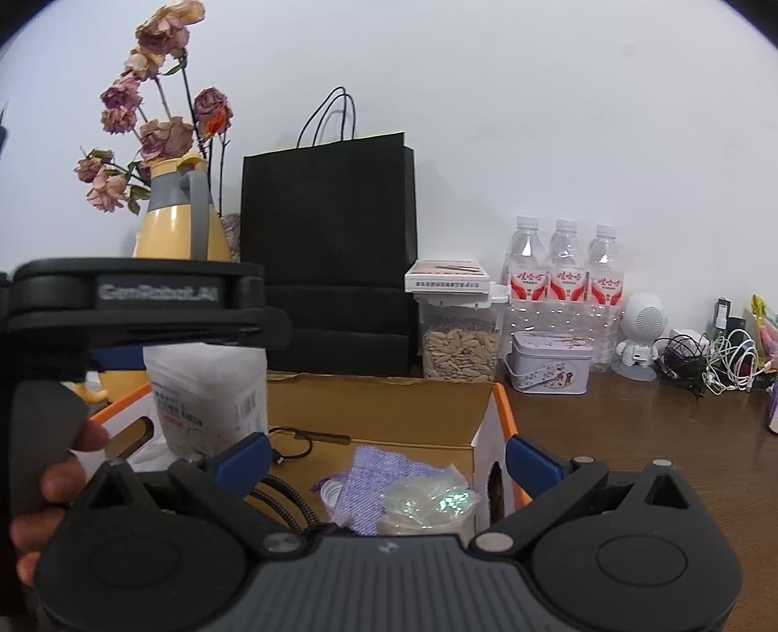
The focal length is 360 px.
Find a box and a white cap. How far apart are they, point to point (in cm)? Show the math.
Box: pixel (463, 277), depth ≈ 39.7 cm
White cap: pixel (522, 222), depth ≈ 47.6 cm
Gap across the image ≈ 15.1 cm
Depth gap = 47.6 - 39.7 = 7.9 cm
Straight-line distance = √(gap across the image² + depth gap²) = √(15.1² + 7.9²) = 17.0 cm
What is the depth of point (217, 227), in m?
0.396
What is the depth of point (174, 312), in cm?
8.3
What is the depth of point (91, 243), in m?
0.678
